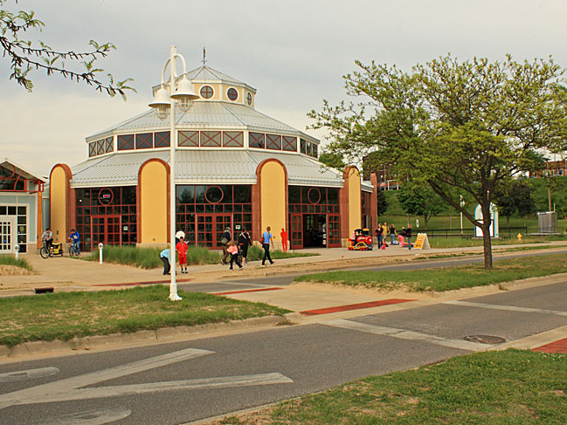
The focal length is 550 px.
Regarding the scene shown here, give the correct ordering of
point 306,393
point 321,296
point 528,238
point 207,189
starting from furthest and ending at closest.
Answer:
point 528,238, point 207,189, point 321,296, point 306,393

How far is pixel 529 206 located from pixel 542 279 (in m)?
58.1

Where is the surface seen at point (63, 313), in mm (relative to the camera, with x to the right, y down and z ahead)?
(-4276, 1970, 10728)

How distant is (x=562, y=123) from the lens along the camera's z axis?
16725mm

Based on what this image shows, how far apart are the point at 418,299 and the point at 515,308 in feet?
8.01

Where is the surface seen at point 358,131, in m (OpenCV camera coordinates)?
(2.61, -2.82, 19.10)

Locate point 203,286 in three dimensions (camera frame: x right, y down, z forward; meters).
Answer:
(-2.62, 2.45, 18.17)

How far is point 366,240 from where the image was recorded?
122 ft

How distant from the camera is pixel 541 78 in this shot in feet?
58.6

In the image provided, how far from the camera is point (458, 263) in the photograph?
2523 centimetres

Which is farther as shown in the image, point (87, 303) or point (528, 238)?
point (528, 238)

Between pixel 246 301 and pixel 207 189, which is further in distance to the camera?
pixel 207 189

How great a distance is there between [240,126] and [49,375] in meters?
37.4

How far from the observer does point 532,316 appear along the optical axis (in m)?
11.2

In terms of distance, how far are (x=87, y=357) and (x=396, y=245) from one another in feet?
124

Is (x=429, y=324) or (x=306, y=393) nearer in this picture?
(x=306, y=393)

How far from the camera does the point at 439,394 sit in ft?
17.9

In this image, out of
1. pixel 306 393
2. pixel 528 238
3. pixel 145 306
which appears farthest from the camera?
pixel 528 238

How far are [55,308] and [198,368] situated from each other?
18.1 feet

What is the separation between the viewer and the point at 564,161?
59.9ft

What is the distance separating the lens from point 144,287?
15159 mm

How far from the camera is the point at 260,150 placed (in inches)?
1721

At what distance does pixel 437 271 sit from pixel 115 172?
90.2 feet
